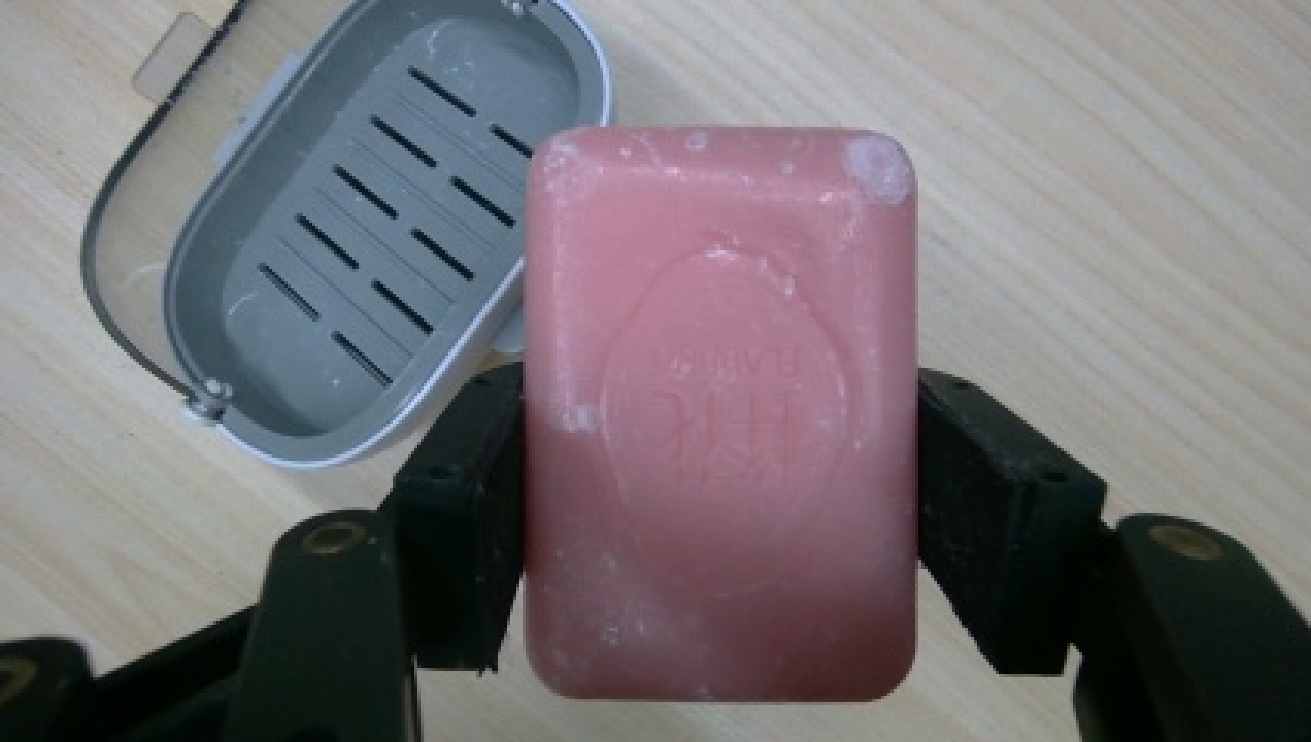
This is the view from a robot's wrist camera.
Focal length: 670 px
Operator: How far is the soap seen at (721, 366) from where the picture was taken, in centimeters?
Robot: Its depth is about 8 centimeters.
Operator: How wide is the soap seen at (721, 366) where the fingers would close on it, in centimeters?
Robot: Roughly 5 centimeters.
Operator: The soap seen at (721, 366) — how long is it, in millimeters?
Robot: Maybe 72 millimeters.
